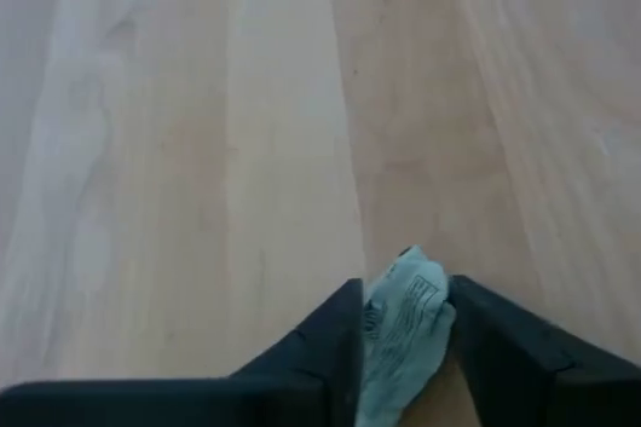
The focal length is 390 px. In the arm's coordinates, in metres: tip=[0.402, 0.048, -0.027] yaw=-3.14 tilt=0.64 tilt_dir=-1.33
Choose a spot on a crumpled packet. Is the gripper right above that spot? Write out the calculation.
Crumpled packet: at (404, 301)
Going straight down, the gripper lands at: (404, 290)
Error right in the image ≈ 0.001 m
Error up in the image ≈ -0.004 m
Image right, in the arm's axes = (cos(yaw), sin(yaw)) = (cos(-3.14), sin(-3.14)) = (-1.000, -0.002)
Image up, in the arm's axes = (-sin(yaw), cos(yaw)) = (0.002, -1.000)
Move = error right · image right + error up · image up = 0.001 · (-1.000, -0.002) + (-0.004) · (0.002, -1.000) = (-0.001, 0.004) m
Target = tip + move = (0.402, 0.048) + (-0.001, 0.004) = (0.401, 0.052) m
Length of the move = √((-0.001)² + 0.004²) = 0.004 m
Lined up (within 0.02 m)? 0.004 < 0.02, so yes
